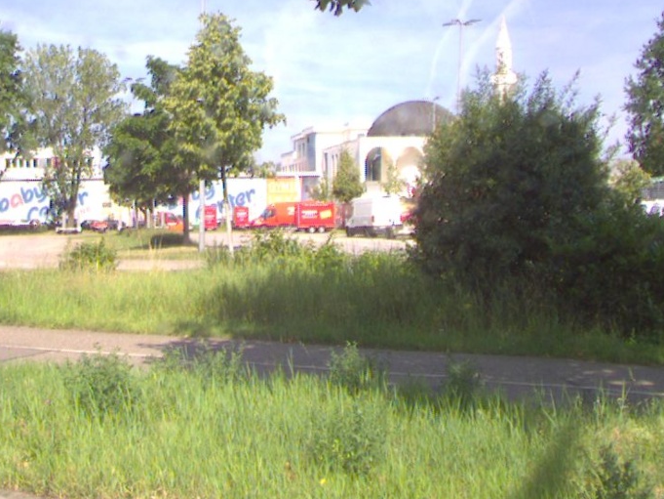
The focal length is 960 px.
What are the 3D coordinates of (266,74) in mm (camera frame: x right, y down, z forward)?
(-1643, -4145, 23764)

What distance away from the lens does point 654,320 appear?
1252cm

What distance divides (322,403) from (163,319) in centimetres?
695

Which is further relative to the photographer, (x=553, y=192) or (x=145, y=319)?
(x=145, y=319)

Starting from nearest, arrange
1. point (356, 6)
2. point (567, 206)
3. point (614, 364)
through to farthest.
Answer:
point (356, 6) → point (614, 364) → point (567, 206)

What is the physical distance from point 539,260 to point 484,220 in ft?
2.91

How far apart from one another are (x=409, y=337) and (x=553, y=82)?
3.92 m

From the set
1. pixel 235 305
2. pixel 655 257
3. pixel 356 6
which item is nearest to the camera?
pixel 356 6

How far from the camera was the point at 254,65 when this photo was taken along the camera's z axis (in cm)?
2335

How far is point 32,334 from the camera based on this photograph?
13387mm

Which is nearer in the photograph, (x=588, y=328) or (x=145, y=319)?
(x=588, y=328)

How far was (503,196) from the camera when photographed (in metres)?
13.5

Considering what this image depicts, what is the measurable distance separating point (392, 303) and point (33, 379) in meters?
6.96

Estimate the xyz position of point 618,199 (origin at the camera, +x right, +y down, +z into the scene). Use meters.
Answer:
(3.60, -0.63, 13.48)

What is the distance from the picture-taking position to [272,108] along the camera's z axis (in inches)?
943

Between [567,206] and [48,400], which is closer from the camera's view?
[48,400]

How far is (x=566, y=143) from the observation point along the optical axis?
45.1ft

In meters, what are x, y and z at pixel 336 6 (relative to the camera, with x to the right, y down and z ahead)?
(0.01, -1.70, 7.10)

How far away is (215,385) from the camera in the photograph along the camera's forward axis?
7.05m

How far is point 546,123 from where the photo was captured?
13.9 metres

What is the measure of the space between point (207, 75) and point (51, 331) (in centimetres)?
1041

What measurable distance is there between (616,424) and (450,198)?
7.49m

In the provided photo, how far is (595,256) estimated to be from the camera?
12.9 meters
